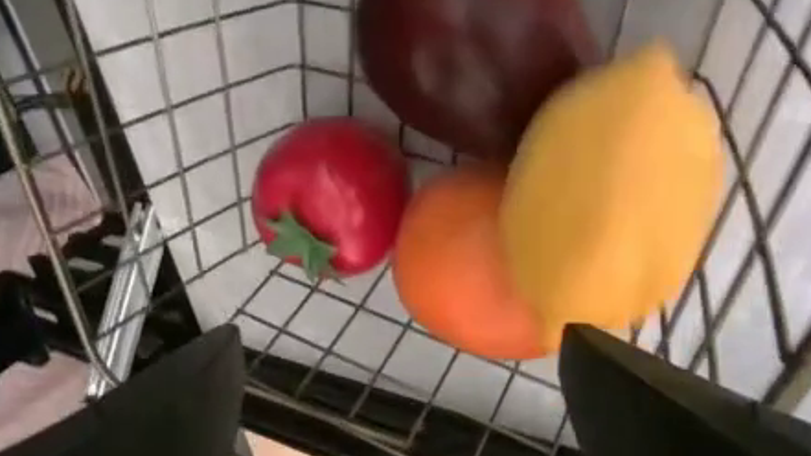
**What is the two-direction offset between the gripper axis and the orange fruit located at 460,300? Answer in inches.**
Move 1.1in right and 1.3in down.

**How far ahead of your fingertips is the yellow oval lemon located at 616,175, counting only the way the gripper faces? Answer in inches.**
About 1.9in, forward only.

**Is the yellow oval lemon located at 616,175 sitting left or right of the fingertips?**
Right for the yellow oval lemon located at 616,175.

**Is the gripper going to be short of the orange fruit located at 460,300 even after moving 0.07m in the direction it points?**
Yes.

